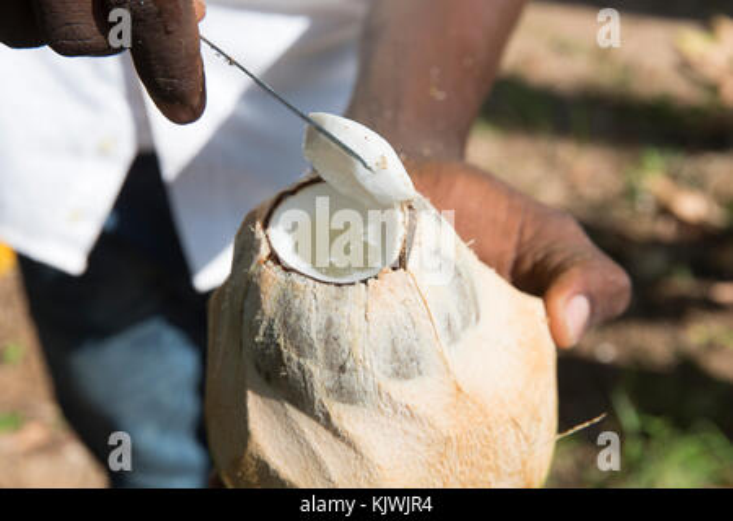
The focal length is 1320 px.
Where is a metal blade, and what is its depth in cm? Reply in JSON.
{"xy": [289, 105], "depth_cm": 48.0}
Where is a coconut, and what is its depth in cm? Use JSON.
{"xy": [372, 342], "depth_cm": 51.6}
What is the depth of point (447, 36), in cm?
67.6
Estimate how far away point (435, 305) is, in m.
0.524
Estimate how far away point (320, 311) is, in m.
0.511
